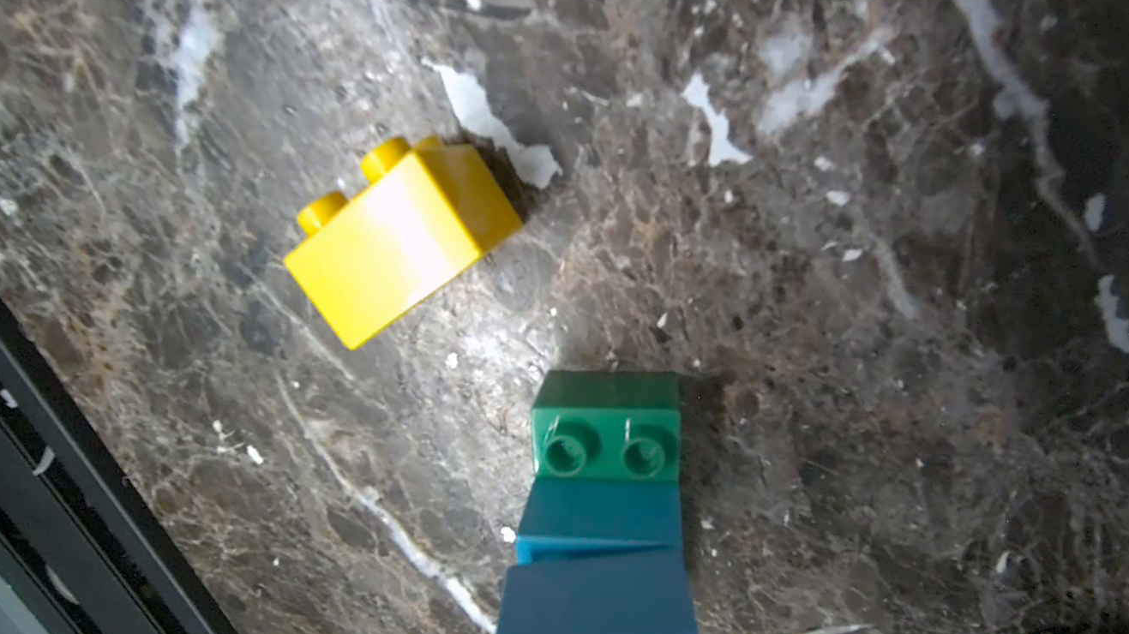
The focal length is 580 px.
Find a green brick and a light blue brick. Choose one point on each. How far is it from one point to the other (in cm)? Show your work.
Green brick: at (603, 417), depth ≈ 11.8 cm
Light blue brick: at (585, 517), depth ≈ 11.1 cm
Difference in the image plane ≈ 1.8 cm
Depth difference = 11.8 - 11.1 = 0.7 cm
Total distance = √(difference in the image plane² + depth difference²) = √(1.8² + 0.7²) = 1.9 cm
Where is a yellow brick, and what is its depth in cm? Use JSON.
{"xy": [391, 242], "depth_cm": 9.9}
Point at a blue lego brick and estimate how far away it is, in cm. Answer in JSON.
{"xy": [597, 628], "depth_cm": 8.7}
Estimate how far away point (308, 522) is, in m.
0.163
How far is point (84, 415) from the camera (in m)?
0.159
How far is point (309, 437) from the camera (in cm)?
15.3
